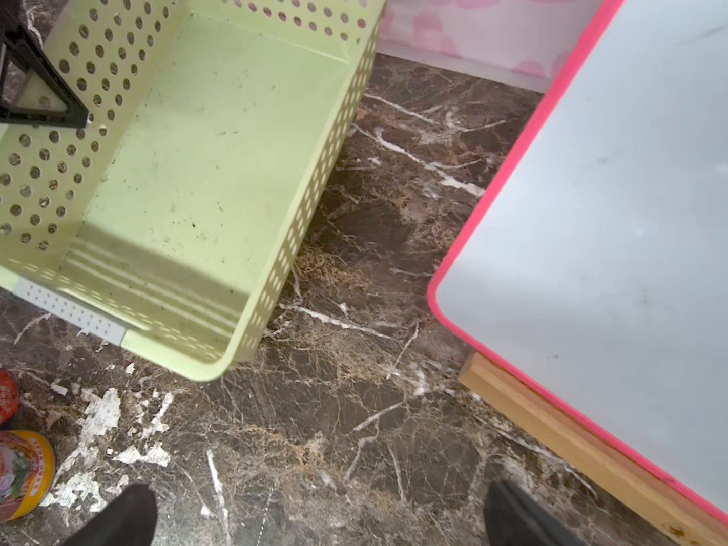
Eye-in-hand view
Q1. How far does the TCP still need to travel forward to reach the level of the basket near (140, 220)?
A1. About 26.0 cm

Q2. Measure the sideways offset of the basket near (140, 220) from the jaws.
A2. Left: 16.7 cm

